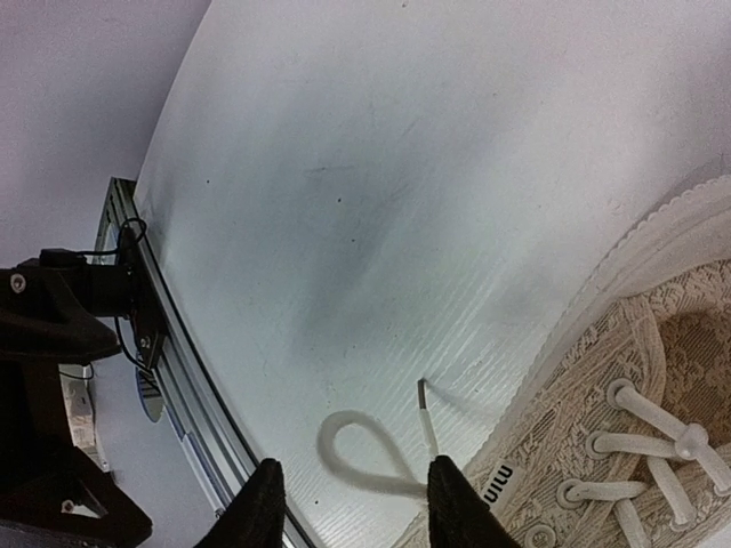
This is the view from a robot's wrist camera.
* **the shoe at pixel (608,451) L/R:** right
